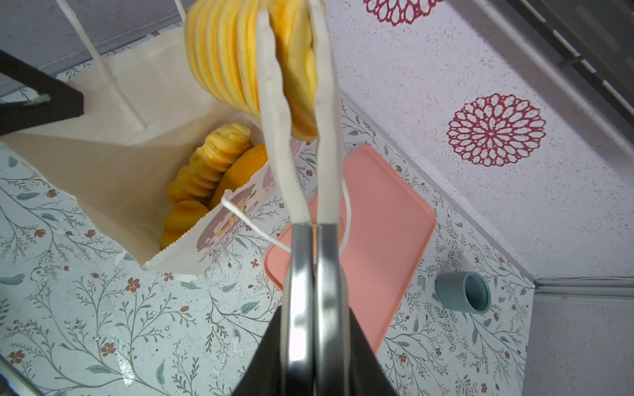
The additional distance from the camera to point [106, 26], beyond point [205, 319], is 116 millimeters.
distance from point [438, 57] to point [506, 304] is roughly 588 millimeters
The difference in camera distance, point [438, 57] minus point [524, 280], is -156 millimeters.
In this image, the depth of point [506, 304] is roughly 564 millimeters.
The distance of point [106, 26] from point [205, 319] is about 591 millimeters.
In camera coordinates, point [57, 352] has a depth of 287 millimeters.
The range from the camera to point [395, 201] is 543 millimeters.
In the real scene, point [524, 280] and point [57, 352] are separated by 971 millimeters, point to point.
